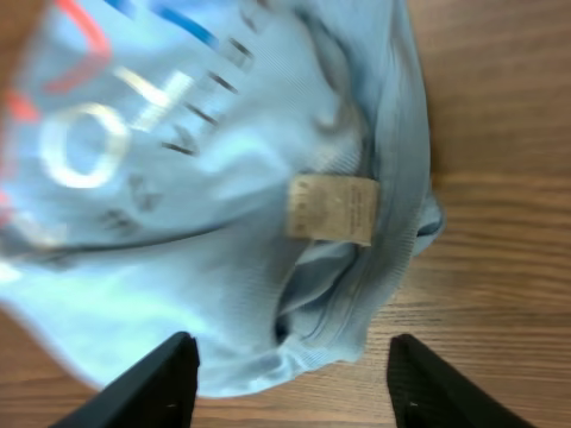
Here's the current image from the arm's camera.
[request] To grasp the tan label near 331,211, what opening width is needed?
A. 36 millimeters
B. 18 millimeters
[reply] A
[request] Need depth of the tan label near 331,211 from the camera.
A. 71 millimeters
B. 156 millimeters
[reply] B
